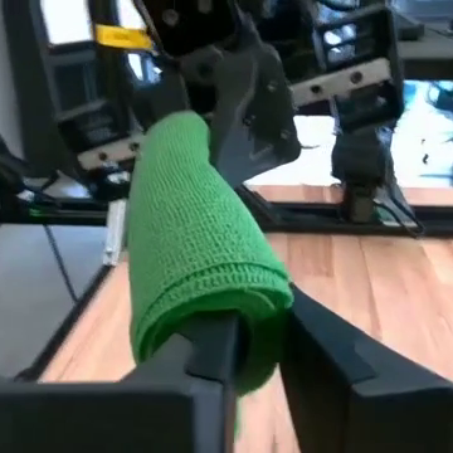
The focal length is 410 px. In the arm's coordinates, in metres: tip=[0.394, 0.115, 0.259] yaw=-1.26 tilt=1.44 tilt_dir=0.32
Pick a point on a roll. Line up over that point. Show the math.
Roll: pixel (189, 239)
Spot straight below the gripper: (260, 297)
Gap right in the picture ≈ -0.018 m
Gap up in the picture ≈ -0.006 m, after correcting for the viewing angle (in raw pixels, the point is above the landing spot)
Picture right, in the arm's axes = (cos(yaw), sin(yaw)) = (cos(-1.26), sin(-1.26)) = (0.306, -0.952)
Picture up, in the arm's axes = (-sin(yaw), cos(yaw)) = (0.952, 0.306)
Move = gap right * picture right + gap up * picture up = -0.018 * (0.306, -0.952) + (-0.006) * (0.952, 0.306) = (-0.011, 0.015) m
New position = tip + move = (0.394, 0.115) + (-0.011, 0.015) = (0.383, 0.130) m
Length of the move = sqrt((-0.011)^2 + 0.015^2) = 0.019 m
Already lined up (within 0.02 m)? 0.019 < 0.02, so yes
